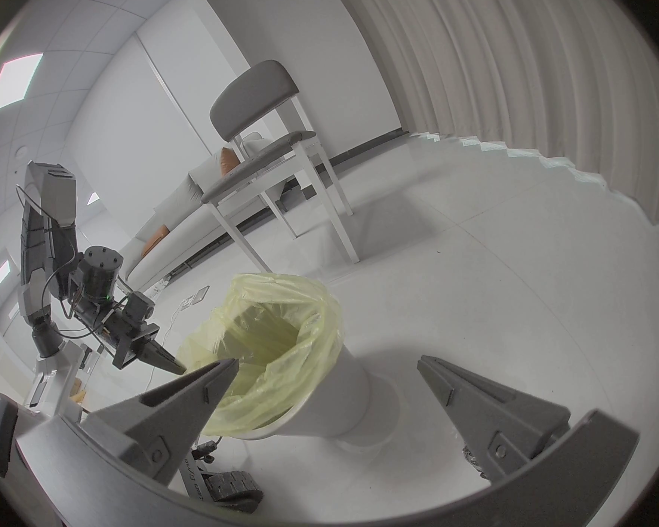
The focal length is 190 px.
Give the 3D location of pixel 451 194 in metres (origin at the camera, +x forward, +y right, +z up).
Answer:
(0.695, 0.505, 0.284)

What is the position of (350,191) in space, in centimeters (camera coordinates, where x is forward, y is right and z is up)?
(120.5, 13.4, 46.7)

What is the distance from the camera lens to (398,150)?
147.5 centimetres

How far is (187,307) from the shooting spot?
3.582 feet

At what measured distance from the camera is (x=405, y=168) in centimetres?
110.8

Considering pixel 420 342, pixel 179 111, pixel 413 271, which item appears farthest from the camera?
pixel 179 111

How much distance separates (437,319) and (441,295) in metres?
0.068

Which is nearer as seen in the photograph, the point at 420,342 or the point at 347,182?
the point at 420,342

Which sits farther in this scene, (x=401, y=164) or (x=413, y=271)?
(x=401, y=164)

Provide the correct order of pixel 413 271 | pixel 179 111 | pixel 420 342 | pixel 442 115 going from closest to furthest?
pixel 420 342 < pixel 413 271 < pixel 442 115 < pixel 179 111

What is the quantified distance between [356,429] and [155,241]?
2.645 meters

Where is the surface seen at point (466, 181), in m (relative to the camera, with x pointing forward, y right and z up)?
(0.715, 0.610, 0.365)

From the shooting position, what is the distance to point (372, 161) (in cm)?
153.3

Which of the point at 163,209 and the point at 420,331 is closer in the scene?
the point at 420,331

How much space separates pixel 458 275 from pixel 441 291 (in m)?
0.067

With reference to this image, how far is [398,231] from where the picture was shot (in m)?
0.688

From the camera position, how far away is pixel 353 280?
0.610 metres

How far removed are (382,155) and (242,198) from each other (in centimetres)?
146.9

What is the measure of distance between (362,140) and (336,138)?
296 mm

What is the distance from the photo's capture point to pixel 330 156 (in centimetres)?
198.0

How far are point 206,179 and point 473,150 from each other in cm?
225.6

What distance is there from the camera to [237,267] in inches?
44.79

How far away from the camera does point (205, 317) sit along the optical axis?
2.890 ft
